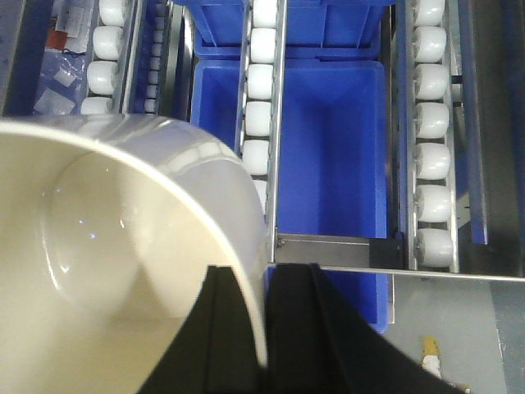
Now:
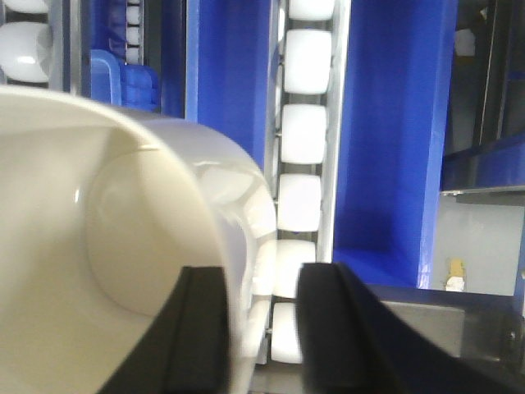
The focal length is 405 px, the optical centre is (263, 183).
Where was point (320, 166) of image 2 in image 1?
[268, 137]
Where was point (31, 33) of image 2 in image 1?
[107, 66]
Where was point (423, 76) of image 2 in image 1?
[366, 151]
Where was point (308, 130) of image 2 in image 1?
[260, 116]
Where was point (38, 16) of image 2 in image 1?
[111, 59]
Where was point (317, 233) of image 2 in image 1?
[266, 177]
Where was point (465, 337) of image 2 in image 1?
[369, 260]
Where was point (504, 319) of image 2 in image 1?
[393, 246]
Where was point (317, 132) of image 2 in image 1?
[266, 117]
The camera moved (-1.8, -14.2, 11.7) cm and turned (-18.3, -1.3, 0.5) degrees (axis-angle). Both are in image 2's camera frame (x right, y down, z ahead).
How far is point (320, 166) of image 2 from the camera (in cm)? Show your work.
In image 1: (268, 137)
Lens distortion: small
Corrected for the turn = (268, 137) rotated by (18.3, 1.3, -0.5) degrees = (277, -4)
Shift in y = -4 − 166 = -170 px
Pixels from centre = -4 − 183 = -187 px
Depth = (focal length × move down − pixels from centre × move ahead) ÷ shift = (405 × (-14.2) − (-187) × 11.7) ÷ (-170) = (-5751 − (-2187.9)) ÷ (-170) = -3563.1 ÷ (-170) = 21.0 cm
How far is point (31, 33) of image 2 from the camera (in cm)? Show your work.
In image 1: (107, 66)
Lens distortion: small
Corrected for the turn = (107, 66) rotated by (18.3, 1.3, -0.5) degrees = (91, -91)
Shift in y = -91 − 33 = -124 px
Pixels from centre = -91 − 183 = -274 px
Depth = (focal length × move down − pixels from centre × move ahead) ÷ shift = (405 × (-14.2) − (-274) × 11.7) ÷ (-124) = (-5751 − (-3205.8)) ÷ (-124) = -2545.2 ÷ (-124) = 20.5 cm
